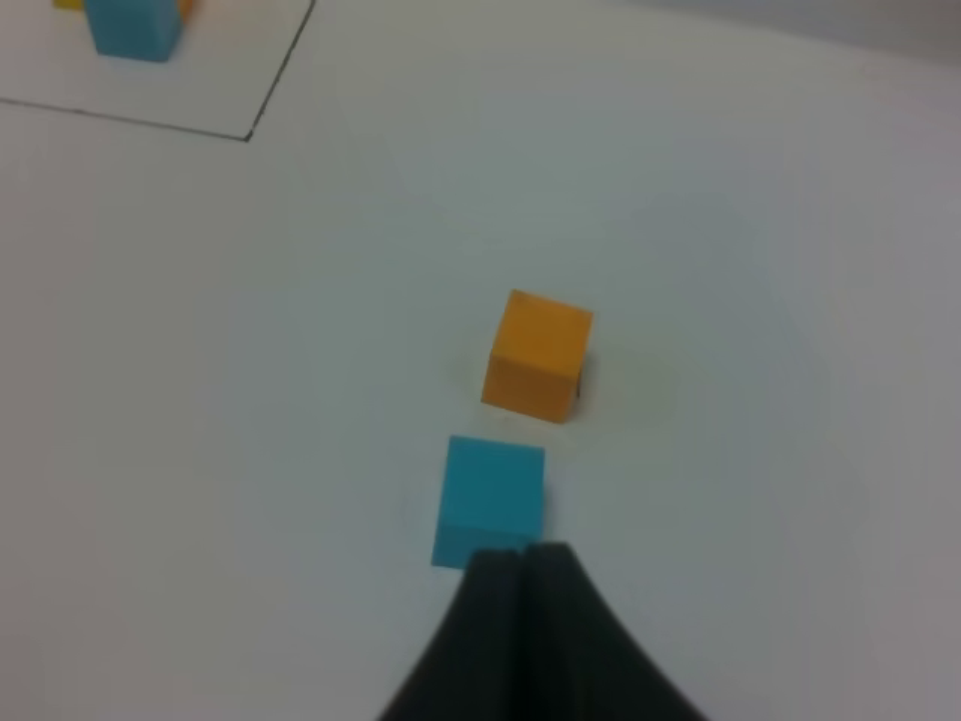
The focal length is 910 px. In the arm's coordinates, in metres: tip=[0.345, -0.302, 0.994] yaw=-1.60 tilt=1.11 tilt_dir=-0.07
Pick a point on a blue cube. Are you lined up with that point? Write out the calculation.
Blue cube: pixel (491, 499)
Spot straight below the gripper: below the image
Error right in the image ≈ 0.024 m
Error up in the image ≈ 0.137 m
Image right, in the arm's axes = (cos(yaw), sin(yaw)) = (cos(-1.60), sin(-1.60)) = (-0.029, -1.000)
Image up, in the arm's axes = (-sin(yaw), cos(yaw)) = (1.000, -0.029)
Move = error right × image right + error up × image up = 0.024 × (-0.029, -1.000) + 0.137 × (1.000, -0.029) = (0.136, -0.028) m
Goal = tip + move = (0.345, -0.302) + (0.136, -0.028) = (0.481, -0.330) m
Length of the move = √(0.136² + (-0.028)²) = 0.139 m
Lined up (within 0.02 m)? 0.139 ≥ 0.02, so no
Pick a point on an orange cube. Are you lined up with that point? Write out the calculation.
Orange cube: pixel (538, 352)
Spot straight below the gripper: below the image
Error right in the image ≈ 0.046 m
Error up in the image ≈ 0.209 m
Image right, in the arm's axes = (cos(yaw), sin(yaw)) = (cos(-1.60), sin(-1.60)) = (-0.029, -1.000)
Image up, in the arm's axes = (-sin(yaw), cos(yaw)) = (1.000, -0.029)
Move = error right × image right + error up × image up = 0.046 × (-0.029, -1.000) + 0.209 × (1.000, -0.029) = (0.208, -0.052) m
Goal = tip + move = (0.345, -0.302) + (0.208, -0.052) = (0.553, -0.354) m
Length of the move = √(0.208² + (-0.052)²) = 0.214 m
Lined up (within 0.02 m)? 0.214 ≥ 0.02, so no
